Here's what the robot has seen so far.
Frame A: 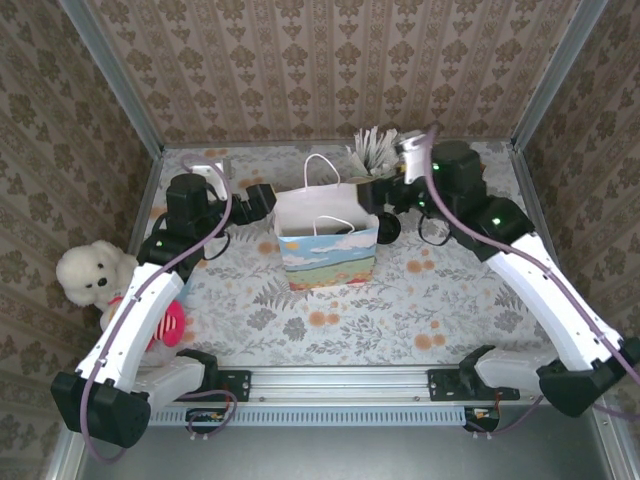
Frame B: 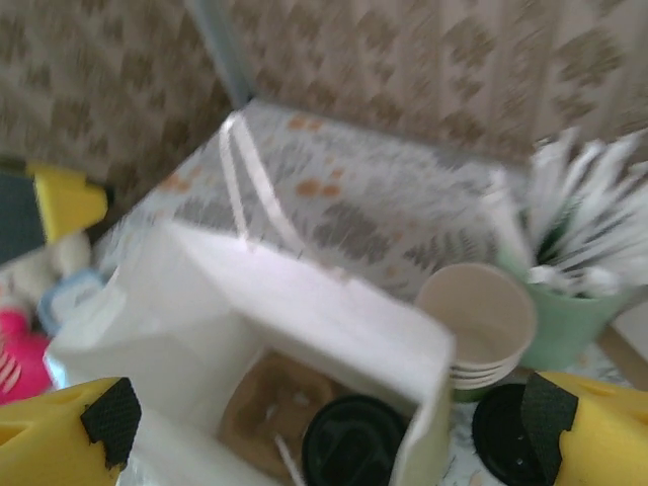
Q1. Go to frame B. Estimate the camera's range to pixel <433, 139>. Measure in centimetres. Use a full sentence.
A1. The distance from the camera to pixel <433, 139> is 67.4 cm.

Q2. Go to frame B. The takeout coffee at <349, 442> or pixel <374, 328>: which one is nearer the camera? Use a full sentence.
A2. When the takeout coffee at <349, 442> and pixel <374, 328> are compared by distance to the camera, the closer is pixel <374, 328>.

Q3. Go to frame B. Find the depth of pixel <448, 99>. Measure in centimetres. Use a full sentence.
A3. Measured from the camera, pixel <448, 99> is 60.0 cm away.

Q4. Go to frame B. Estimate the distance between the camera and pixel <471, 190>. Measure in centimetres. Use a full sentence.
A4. Seen from the camera, pixel <471, 190> lies at a depth of 57.5 cm.

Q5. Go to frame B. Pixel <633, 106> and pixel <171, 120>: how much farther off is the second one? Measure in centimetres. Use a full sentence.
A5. The extra depth of pixel <171, 120> over pixel <633, 106> is 33.4 cm.

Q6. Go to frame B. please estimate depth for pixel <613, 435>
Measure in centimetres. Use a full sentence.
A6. The picture puts pixel <613, 435> at a depth of 6.4 cm.

